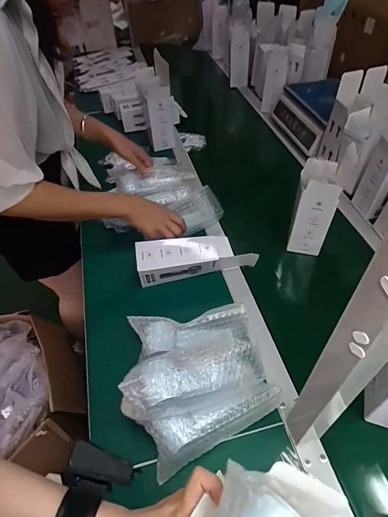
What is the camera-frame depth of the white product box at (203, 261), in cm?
71.7
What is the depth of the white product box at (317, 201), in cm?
72.6
